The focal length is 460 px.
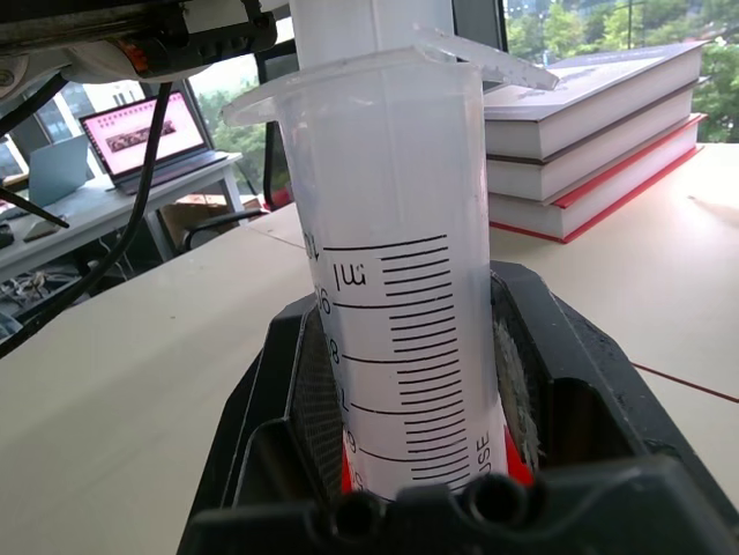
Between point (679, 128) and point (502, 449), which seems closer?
point (502, 449)

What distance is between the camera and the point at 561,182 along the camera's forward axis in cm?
38.1

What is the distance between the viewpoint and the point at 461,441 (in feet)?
0.29

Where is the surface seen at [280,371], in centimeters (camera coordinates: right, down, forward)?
(-1.3, 1.5, 7.3)

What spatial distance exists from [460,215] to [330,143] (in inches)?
0.97

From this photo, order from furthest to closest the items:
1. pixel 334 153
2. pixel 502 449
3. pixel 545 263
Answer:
pixel 545 263
pixel 502 449
pixel 334 153

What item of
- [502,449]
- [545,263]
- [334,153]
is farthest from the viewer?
[545,263]

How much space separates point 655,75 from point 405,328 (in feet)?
1.51

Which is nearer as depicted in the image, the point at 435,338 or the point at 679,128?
the point at 435,338

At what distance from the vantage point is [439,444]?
87 millimetres

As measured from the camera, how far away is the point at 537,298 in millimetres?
76

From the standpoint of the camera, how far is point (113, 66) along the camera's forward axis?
12.9 centimetres

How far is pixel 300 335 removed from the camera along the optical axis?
81 millimetres

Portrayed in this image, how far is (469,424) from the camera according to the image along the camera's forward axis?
0.09 metres

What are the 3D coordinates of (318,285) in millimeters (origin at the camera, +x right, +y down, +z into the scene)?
(-9, 1, 86)

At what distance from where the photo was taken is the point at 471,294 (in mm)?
81

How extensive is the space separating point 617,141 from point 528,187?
0.11m

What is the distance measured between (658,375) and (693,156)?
1.195ft

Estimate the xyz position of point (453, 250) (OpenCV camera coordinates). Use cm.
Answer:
(1.5, -0.5, 7.7)

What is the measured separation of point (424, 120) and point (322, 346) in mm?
46

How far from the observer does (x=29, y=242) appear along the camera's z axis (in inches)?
40.21

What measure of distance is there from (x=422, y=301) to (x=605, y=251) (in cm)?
33.4

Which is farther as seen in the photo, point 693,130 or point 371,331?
point 693,130
